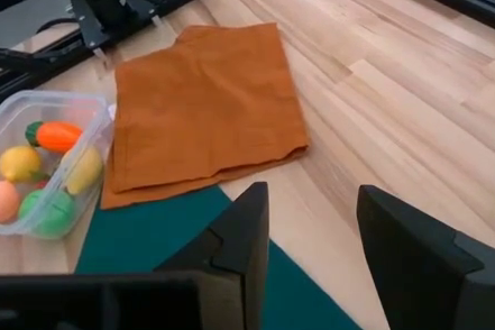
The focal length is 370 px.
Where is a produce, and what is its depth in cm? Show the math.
Pixel: (88, 167)
Edge pixels: (69, 193), (99, 153)
Span in the image = sqrt((99 - 69)^2 + (193 - 153)^2) = 50 px
Real span: about 5.2 cm
Distance from the camera = focal length * real span / span in the image = 370 * 5.2 / 50 = 38.5 cm
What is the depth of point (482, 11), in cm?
42.4
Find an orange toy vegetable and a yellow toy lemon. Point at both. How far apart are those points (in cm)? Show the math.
Orange toy vegetable: at (53, 135), depth: about 44.4 cm
Yellow toy lemon: at (20, 158), depth: about 42.6 cm
Offset across the image: about 3.9 cm
Depth offset = 44.4 - 42.6 = 1.8 cm
Straight-line distance = sqrt(offset across the image^2 + depth offset^2) = sqrt(3.9^2 + 1.8^2) = 4.3 cm
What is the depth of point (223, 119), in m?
0.426
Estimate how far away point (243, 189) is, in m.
0.370
